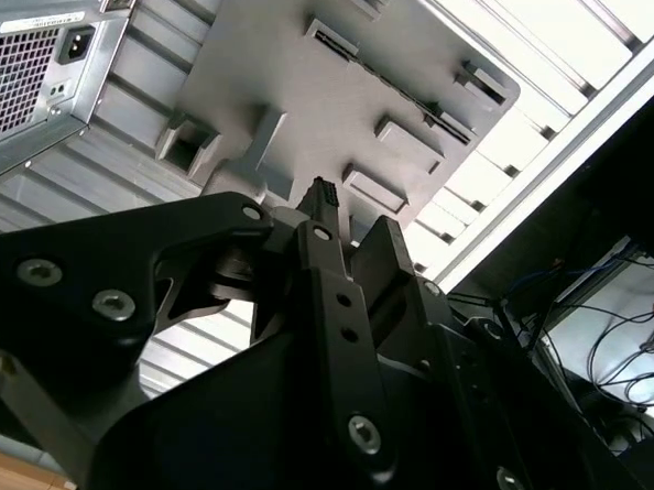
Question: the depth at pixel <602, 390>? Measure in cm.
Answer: 150.1 centimeters

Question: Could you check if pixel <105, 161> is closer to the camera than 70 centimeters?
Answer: yes

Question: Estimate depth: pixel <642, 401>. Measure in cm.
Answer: 151.9 centimeters

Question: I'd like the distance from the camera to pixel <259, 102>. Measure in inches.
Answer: 13.3 inches

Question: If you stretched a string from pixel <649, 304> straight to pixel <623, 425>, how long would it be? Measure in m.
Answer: 0.578 meters

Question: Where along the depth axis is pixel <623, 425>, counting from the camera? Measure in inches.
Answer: 62.4 inches

